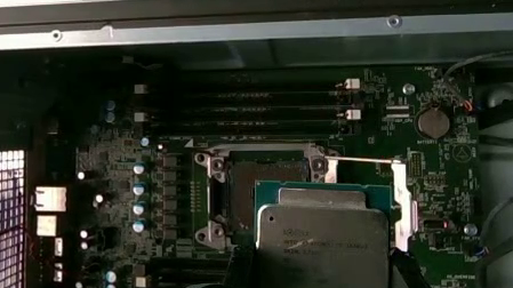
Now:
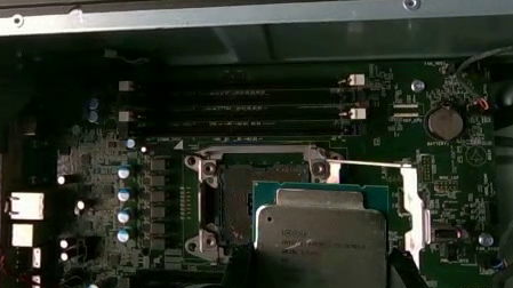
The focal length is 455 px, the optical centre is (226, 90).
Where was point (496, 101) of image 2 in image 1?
[480, 103]
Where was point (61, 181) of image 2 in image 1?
[80, 176]
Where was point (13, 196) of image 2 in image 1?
[37, 189]
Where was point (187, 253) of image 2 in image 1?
[197, 242]
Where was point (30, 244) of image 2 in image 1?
[53, 233]
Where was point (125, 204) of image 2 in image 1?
[139, 197]
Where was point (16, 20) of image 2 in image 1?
[55, 34]
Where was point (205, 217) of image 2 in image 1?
[213, 210]
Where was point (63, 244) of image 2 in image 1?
[83, 234]
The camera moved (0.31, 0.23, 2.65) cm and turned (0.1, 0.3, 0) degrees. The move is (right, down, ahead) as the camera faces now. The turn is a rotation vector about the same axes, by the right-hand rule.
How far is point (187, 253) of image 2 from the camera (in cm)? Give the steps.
Same point in image 1: (197, 242)
Lens distortion: small
With the camera's turn undone = (197, 242) rotated by (-0.1, -0.3, 0) degrees = (195, 243)
Disparity in y = 243 - 253 = -10 px
Pixels from centre = 243 - 90 = 153 px
Depth = (focal length * move down - pixels from centre * move ahead) / disparity = (455 * 0.23 - 153 * 2.65) / (-10) = (104.65 - 405.45) / (-10) = -300.8 / (-10) = 30.1 cm
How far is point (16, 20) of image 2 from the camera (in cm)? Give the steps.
Same point in image 1: (55, 34)
Lens distortion: small
With the camera's turn undone = (55, 34) rotated by (-0.1, -0.3, 0) degrees = (52, 35)
Disparity in x = 52 - 16 = 36 px
Pixels from centre = 52 - 226 = -174 px
Depth = (focal length * move right - pixels from centre * move ahead) / disparity = (455 * 0.31 - (-174) * 2.65) / 36 = (141.05 - (-461.1)) / 36 = 602.15 / 36 = 16.7 cm
